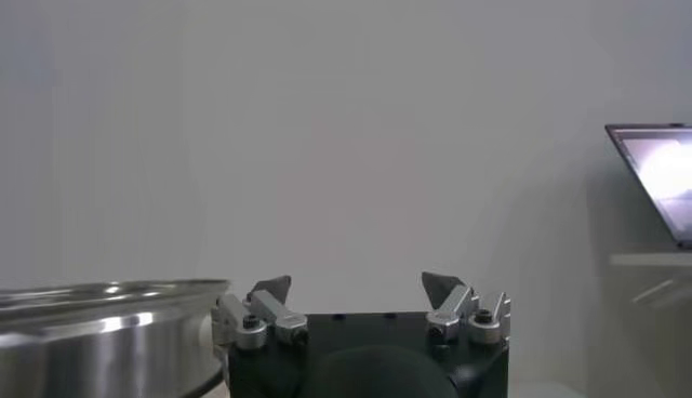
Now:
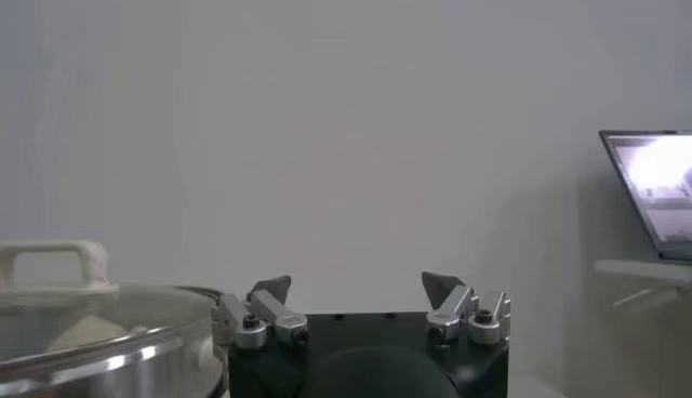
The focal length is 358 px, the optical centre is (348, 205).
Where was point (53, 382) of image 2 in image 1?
[45, 338]
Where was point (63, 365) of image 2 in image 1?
[55, 321]
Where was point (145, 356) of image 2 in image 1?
[142, 322]
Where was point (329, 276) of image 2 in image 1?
[334, 276]
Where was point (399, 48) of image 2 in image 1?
[401, 48]
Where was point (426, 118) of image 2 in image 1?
[430, 116]
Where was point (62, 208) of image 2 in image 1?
[65, 210]
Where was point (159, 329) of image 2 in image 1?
[156, 293]
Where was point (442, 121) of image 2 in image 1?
[446, 119]
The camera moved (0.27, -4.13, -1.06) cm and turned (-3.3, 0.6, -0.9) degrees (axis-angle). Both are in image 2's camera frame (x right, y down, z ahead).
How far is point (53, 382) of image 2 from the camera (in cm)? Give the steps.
In image 1: (45, 338)
Lens distortion: small
Without the rotation = (45, 338) rotated by (3.3, -0.6, 0.9) degrees = (43, 311)
Disparity in y = 311 - 382 = -71 px
Pixels from centre = 311 - 205 = 106 px
Depth = (focal length * move down - pixels from centre * move ahead) / disparity = (358 * (-4.13) - 106 * (-1.06)) / (-71) = (-1478.54 - (-112.36)) / (-71) = -1366.18 / (-71) = 19.2 cm
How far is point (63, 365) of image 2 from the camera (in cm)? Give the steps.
In image 1: (55, 321)
Lens distortion: small
Without the rotation = (55, 321) rotated by (3.3, -0.6, 0.9) degrees = (52, 295)
Disparity in y = 295 - 365 = -70 px
Pixels from centre = 295 - 205 = 90 px
Depth = (focal length * move down - pixels from centre * move ahead) / disparity = (358 * (-4.13) - 90 * (-1.06)) / (-70) = (-1478.54 - (-95.4)) / (-70) = -1383.14 / (-70) = 19.8 cm
